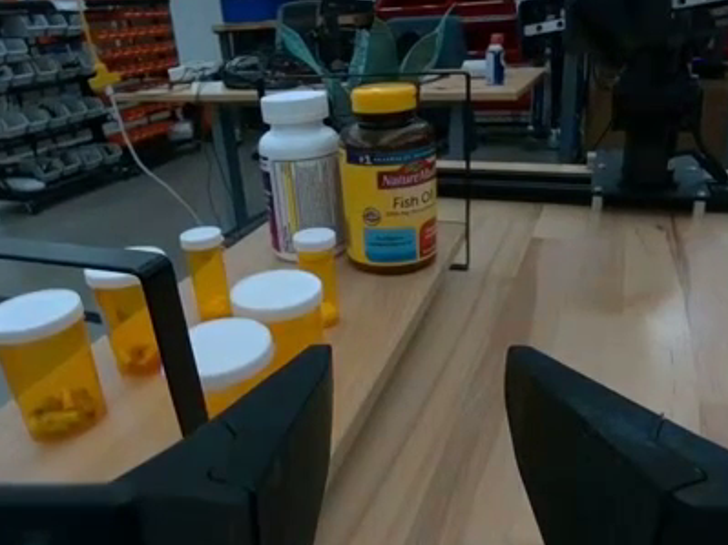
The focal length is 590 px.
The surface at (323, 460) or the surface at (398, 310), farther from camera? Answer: The surface at (398, 310) lies farther out.
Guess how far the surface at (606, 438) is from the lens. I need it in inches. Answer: That's 2.8 inches.
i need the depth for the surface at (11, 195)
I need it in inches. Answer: Roughly 153.1 inches.
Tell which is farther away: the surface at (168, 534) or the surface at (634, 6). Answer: The surface at (634, 6) lies farther out.
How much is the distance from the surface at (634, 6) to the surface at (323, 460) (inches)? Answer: I'd say 19.4 inches.
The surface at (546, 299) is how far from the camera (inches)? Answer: Looks like 19.5 inches.
